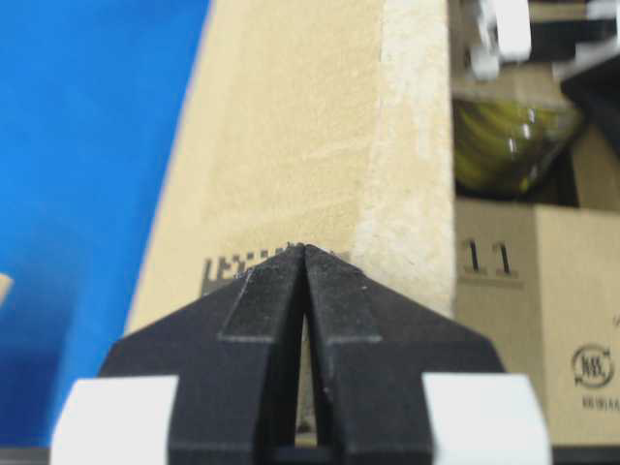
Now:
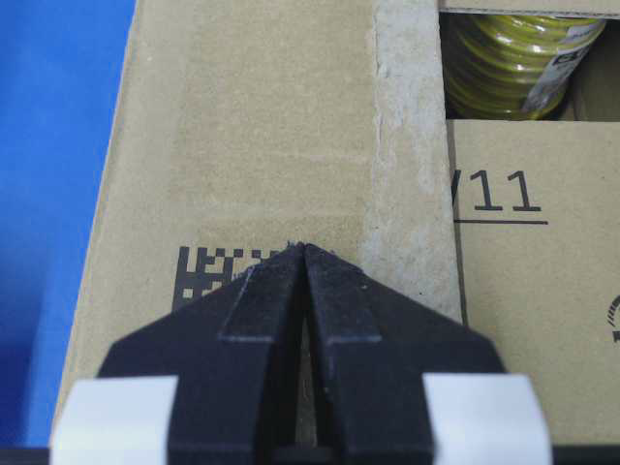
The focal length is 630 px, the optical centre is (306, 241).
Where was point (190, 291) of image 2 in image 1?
hidden
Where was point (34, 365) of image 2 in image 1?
[60, 376]
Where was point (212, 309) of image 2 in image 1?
on the gripper
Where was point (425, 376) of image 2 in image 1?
on the gripper
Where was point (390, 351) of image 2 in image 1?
on the gripper
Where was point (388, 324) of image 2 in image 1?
on the gripper
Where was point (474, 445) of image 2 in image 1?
on the gripper
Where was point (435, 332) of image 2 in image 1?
on the gripper
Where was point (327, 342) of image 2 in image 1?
on the gripper
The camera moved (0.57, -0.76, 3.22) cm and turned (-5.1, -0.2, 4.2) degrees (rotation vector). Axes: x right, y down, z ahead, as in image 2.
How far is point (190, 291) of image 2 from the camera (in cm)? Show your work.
In image 1: hidden, so can't triangulate
Estimated depth ≈ 15.3 cm
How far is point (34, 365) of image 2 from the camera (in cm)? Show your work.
In image 1: (60, 376)
Lens distortion: small
Corrected for the turn = (60, 376) rotated by (5.1, 0.2, -4.2) degrees = (75, 335)
Shift in x = 75 - 34 = 41 px
Pixels from centre = 75 - 306 = -231 px
Depth = (focal length * move right - pixels from centre * move ahead) / shift = (630 * 0.57 - (-231) * 3.22) / 41 = (359.1 - (-743.82)) / 41 = 1102.92 / 41 = 26.9 cm
